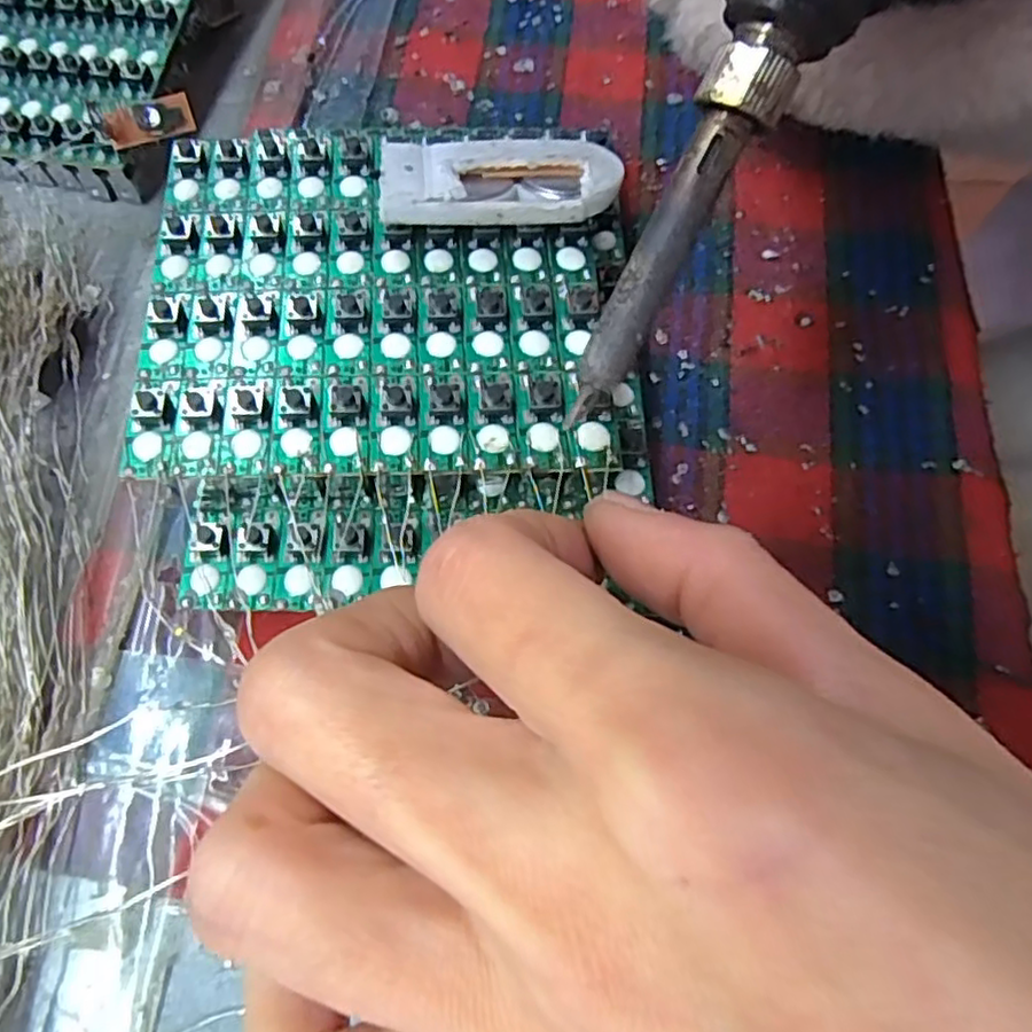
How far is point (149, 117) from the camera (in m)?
0.188
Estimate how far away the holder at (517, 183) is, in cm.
15.3
